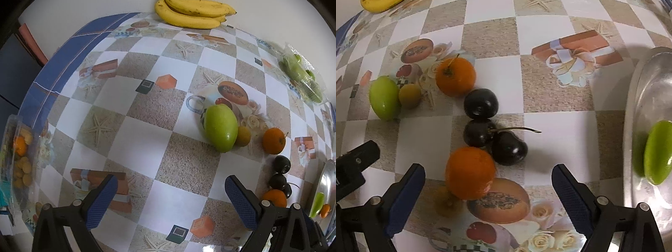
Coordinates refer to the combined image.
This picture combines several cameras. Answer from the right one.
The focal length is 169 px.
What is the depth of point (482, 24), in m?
0.183
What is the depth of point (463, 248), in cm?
11.8
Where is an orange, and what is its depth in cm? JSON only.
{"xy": [470, 172], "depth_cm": 10.7}
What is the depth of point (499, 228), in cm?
11.9
